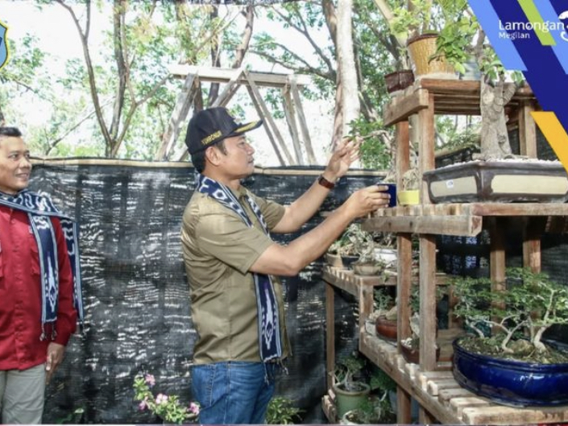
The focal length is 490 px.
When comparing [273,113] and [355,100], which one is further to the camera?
[273,113]

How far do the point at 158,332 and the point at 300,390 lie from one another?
101cm

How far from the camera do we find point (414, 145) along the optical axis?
251 cm

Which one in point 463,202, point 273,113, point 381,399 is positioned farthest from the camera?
point 273,113

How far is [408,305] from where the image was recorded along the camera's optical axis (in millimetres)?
2080

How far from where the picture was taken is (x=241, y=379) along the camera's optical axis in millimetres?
1810

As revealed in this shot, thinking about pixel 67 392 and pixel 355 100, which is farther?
pixel 355 100

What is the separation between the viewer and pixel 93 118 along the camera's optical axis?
479 inches

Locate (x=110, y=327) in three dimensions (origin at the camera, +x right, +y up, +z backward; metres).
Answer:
(-1.06, -0.70, -2.93)

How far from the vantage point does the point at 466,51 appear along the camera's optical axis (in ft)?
5.84

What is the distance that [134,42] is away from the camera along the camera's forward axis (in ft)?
26.5

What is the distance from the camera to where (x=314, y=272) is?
3.20 metres

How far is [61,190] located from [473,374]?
7.98 feet

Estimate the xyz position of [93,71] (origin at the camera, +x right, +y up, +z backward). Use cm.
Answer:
(-318, 236, -798)

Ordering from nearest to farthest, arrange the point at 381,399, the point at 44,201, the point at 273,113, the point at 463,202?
1. the point at 463,202
2. the point at 44,201
3. the point at 381,399
4. the point at 273,113

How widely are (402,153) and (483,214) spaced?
0.73m

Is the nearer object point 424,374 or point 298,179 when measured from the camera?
point 424,374

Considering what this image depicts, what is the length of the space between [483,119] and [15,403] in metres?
2.24

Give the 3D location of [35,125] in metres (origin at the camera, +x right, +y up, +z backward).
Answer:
(-7.20, 2.55, -13.86)

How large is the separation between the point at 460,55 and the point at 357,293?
1.30 m

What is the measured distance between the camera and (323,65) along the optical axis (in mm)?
9877

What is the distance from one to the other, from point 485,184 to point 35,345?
198 centimetres

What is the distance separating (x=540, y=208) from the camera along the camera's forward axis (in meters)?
1.47
